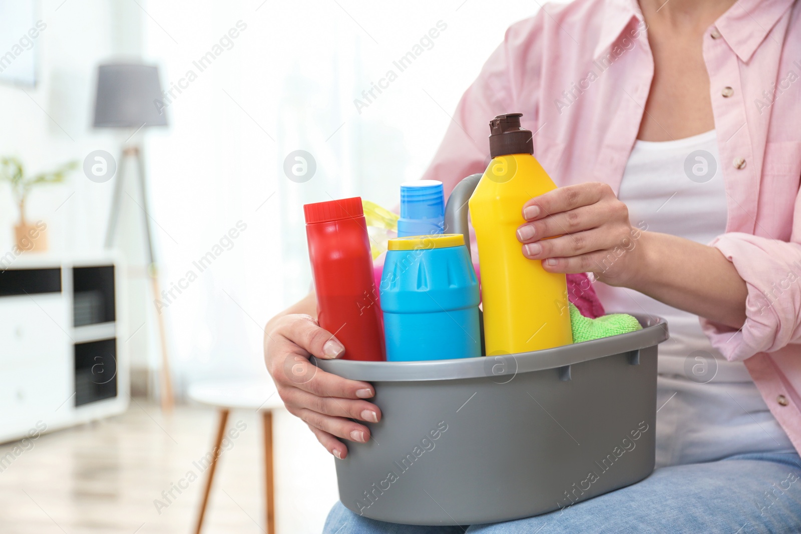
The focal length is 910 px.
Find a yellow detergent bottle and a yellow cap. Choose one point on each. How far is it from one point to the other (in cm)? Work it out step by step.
Yellow detergent bottle: at (500, 252), depth: about 88.0 cm
Yellow cap: at (425, 241), depth: about 85.9 cm
Offset in the image plane: about 7.4 cm
Depth offset = 88.0 - 85.9 = 2.1 cm
Total distance = sqrt(offset in the image plane^2 + depth offset^2) = sqrt(7.4^2 + 2.1^2) = 7.7 cm
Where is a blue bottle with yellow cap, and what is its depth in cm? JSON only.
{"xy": [430, 300], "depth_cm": 85.3}
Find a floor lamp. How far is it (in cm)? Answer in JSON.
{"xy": [134, 113], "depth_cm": 356.9}
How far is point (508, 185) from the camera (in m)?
0.876
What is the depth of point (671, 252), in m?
0.978
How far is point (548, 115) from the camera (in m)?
1.305
